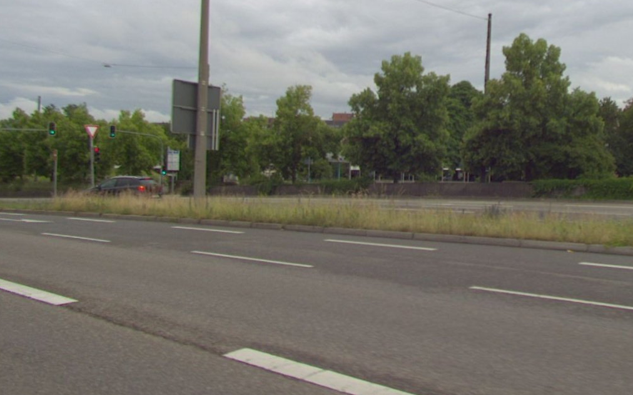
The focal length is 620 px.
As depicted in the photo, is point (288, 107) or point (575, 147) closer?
point (575, 147)

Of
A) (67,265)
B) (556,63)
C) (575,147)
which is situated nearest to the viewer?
(67,265)

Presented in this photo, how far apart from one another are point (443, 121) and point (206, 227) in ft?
83.2

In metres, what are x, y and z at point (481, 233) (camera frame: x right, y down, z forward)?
(3.82, 0.82, 14.13)

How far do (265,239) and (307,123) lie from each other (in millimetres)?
34404

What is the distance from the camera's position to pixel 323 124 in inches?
2053

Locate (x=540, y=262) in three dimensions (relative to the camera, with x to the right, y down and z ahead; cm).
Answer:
(403, 115, 1087)

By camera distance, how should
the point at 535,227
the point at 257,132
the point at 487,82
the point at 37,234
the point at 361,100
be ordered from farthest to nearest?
the point at 257,132
the point at 361,100
the point at 487,82
the point at 37,234
the point at 535,227

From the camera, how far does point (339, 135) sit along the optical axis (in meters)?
44.4

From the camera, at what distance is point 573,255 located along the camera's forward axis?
12.1 metres

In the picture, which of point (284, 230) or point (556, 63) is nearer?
point (284, 230)

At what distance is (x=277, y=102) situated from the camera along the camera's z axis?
5061cm

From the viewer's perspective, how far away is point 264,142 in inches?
1955

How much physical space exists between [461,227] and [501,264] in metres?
4.16

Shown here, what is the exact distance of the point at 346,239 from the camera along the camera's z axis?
616 inches

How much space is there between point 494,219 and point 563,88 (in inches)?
792

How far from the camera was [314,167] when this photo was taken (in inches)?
1923

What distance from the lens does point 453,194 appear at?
37.8 metres

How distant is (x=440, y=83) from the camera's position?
41125mm

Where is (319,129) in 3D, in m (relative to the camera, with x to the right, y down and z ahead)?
(0.34, -5.34, 50.74)

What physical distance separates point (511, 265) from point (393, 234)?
17.0ft

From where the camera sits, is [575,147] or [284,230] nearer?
[284,230]

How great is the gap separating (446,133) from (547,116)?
11.2 m
